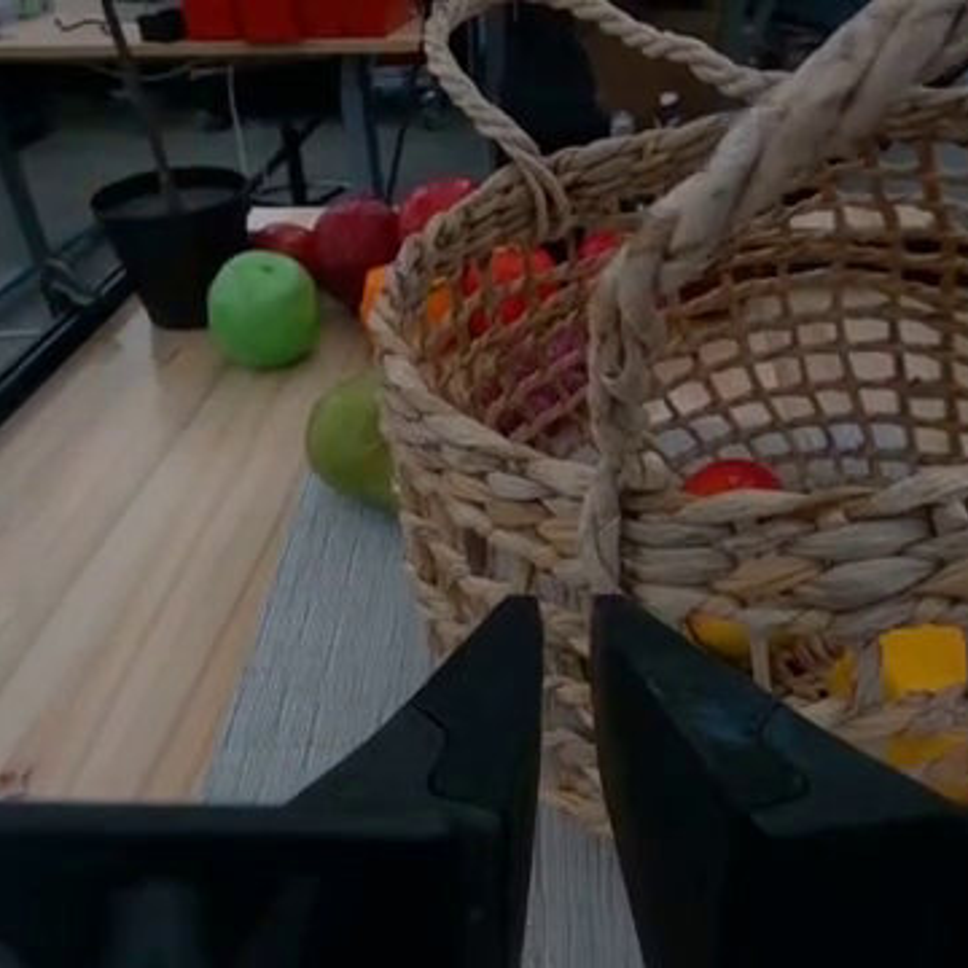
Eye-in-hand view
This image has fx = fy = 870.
**Does aligning the hand with the basket at (923, 539) involve moving right?**
Yes

**What forward distance along the gripper's axis separates the fingertips from the basket at (923, 539)?**
6.1 centimetres

